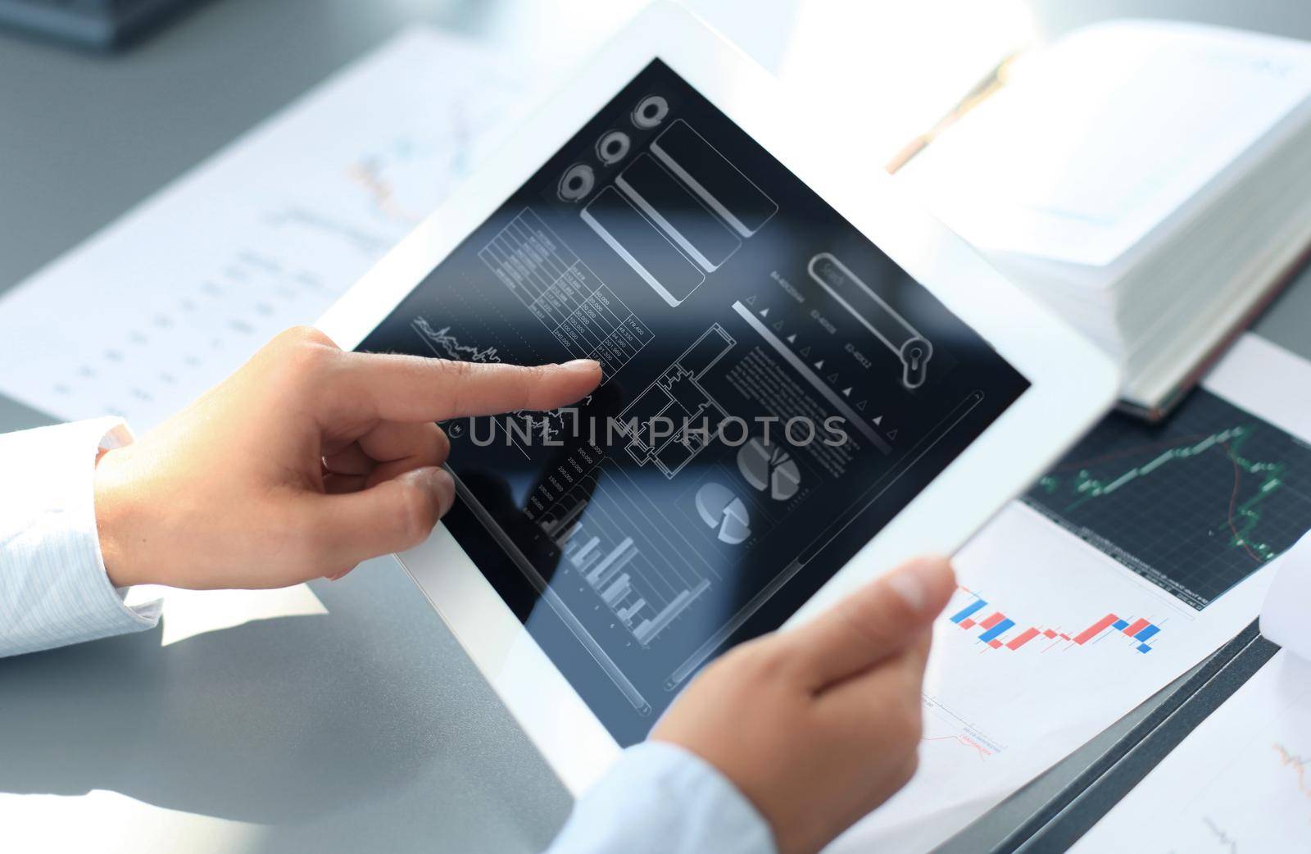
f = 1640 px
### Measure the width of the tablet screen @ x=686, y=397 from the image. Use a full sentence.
The real-world width of the tablet screen @ x=686, y=397 is close to 0.195 m.

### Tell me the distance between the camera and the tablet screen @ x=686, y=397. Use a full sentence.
Judging by eye, the tablet screen @ x=686, y=397 is 0.509 m from the camera.

